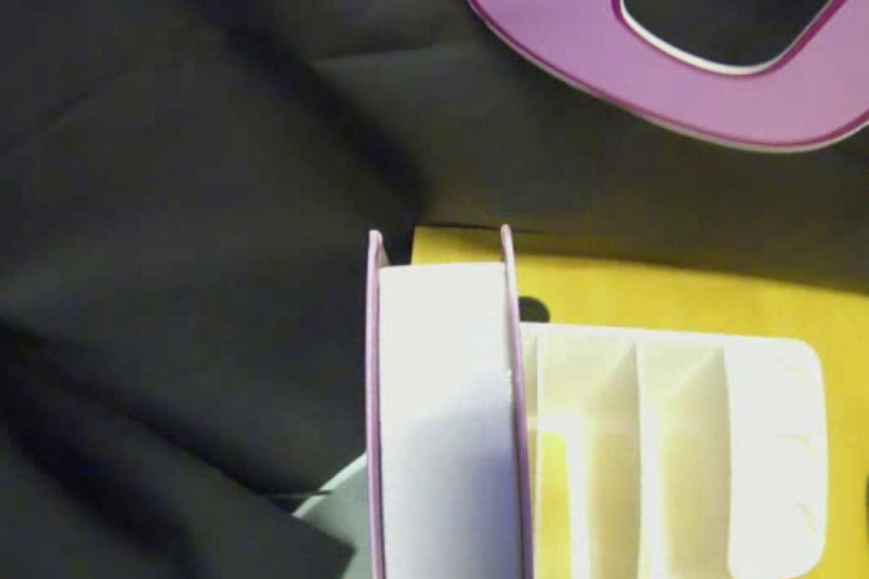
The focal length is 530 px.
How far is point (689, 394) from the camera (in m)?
0.474
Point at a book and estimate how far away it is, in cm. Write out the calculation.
Pixel: (451, 521)
Edges: (370, 537), (530, 530)
Span in pixels = sqrt((530 - 370)^2 + (537 - 530)^2) = 160 px
Real span ≈ 3.5 cm
Distance from the camera = focal length * real span / span in pixels = 530 * 3.5 / 160 = 11.6 cm
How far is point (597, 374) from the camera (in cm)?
46.5
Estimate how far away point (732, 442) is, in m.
0.395
